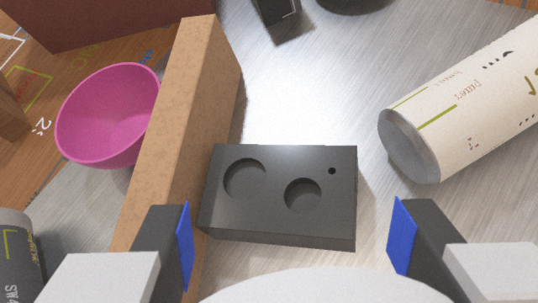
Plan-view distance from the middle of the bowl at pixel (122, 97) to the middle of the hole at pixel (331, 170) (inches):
6.6
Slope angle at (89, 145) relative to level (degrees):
59
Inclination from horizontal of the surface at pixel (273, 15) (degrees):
90
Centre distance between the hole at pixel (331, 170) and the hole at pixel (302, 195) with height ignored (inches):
0.9
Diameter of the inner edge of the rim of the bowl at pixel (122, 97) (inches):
3.3
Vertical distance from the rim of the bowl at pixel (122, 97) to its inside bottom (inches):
1.5
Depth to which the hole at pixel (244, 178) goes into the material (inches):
0.2
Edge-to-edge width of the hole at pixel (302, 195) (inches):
0.9
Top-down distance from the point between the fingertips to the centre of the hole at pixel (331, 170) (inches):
2.1
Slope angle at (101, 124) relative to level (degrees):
53
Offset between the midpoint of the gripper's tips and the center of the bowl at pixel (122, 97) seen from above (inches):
7.3
